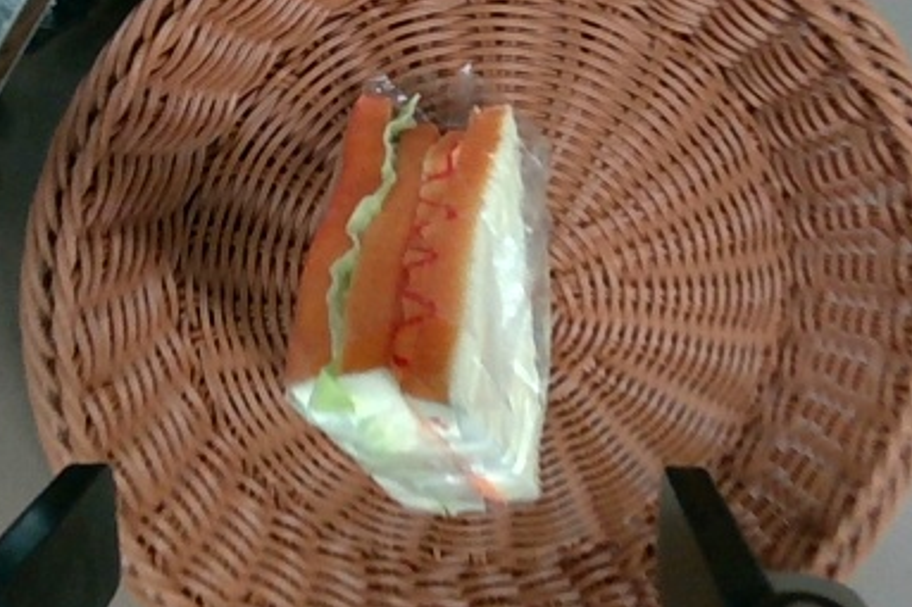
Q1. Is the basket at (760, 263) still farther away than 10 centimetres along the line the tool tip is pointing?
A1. yes

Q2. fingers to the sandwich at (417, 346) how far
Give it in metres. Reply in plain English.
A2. Straight-line range from the fingertips to the sandwich at (417, 346): 0.048 metres.

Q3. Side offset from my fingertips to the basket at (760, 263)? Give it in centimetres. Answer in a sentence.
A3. In the left-right direction, the basket at (760, 263) is displaced from the claw by 11.9 centimetres right.

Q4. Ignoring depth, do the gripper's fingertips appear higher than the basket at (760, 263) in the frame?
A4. No.

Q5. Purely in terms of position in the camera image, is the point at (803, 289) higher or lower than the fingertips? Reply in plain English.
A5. In the camera image, the point at (803, 289) appears higher than the fingertips.

